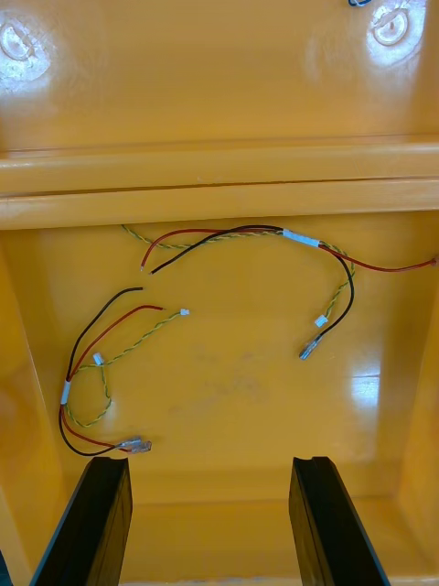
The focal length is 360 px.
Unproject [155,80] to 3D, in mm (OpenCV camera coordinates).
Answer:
(-32, -122, 205)

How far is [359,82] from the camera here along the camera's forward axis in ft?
0.68

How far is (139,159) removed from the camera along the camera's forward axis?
0.16 m

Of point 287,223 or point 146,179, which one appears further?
point 287,223

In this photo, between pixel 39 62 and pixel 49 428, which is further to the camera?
pixel 49 428

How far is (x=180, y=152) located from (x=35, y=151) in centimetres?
11.2

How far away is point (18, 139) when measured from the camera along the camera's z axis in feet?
0.71

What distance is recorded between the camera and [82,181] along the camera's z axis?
165 mm

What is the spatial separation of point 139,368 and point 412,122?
0.804 ft

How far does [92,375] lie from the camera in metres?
0.28

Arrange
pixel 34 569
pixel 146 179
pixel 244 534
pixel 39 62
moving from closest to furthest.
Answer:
1. pixel 146 179
2. pixel 39 62
3. pixel 34 569
4. pixel 244 534

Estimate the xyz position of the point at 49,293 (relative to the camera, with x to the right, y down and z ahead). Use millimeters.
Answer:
(-113, 0, 252)

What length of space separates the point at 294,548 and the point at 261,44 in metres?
0.37

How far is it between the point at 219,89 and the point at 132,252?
0.11m

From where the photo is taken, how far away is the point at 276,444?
11.99 inches

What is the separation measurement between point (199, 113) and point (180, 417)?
222 mm

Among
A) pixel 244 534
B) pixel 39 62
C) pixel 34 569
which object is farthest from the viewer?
pixel 244 534

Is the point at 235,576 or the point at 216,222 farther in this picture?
the point at 235,576

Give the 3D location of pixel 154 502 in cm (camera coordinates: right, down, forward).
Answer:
(-5.3, 19.1, 32.8)

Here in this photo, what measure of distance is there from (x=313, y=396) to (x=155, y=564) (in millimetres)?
187

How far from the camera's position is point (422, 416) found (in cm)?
28.5

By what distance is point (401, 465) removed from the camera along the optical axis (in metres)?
0.32

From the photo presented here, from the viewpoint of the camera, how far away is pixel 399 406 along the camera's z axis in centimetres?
29.3
